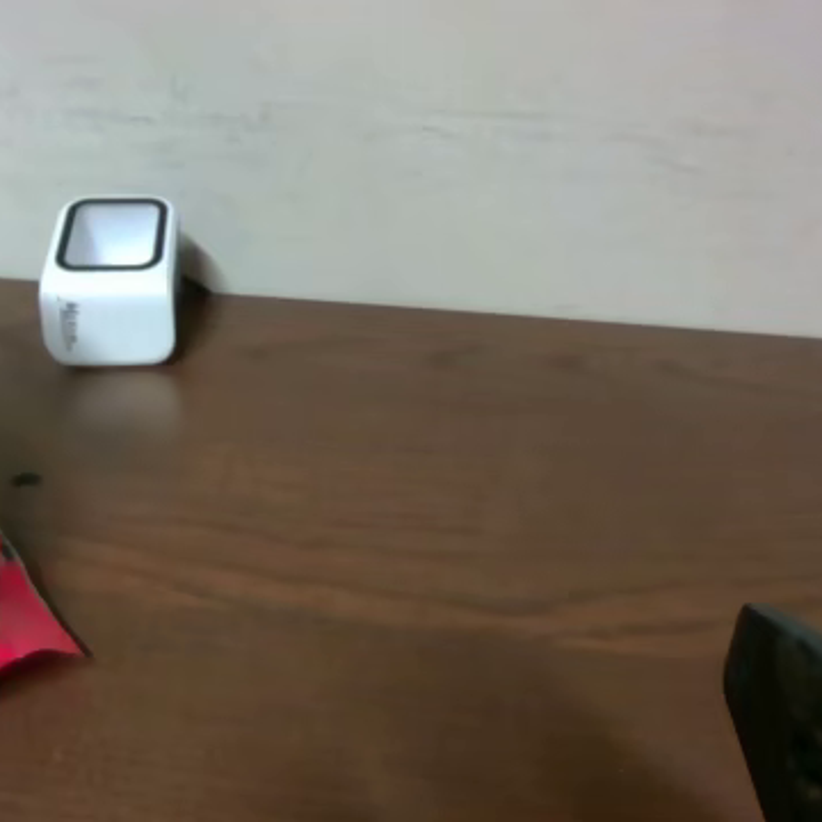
Q1. how far forward along the approach axis is the white barcode scanner relative to the finger tips
(in cm) No need to be exact. Leave out the unit.
A1. 40

Q2. Which way, and how far, should the hand shift sideways to be centered on the white barcode scanner (cm)? No need to be exact. Leave out the unit. Use signs: + is right.
A2. -15

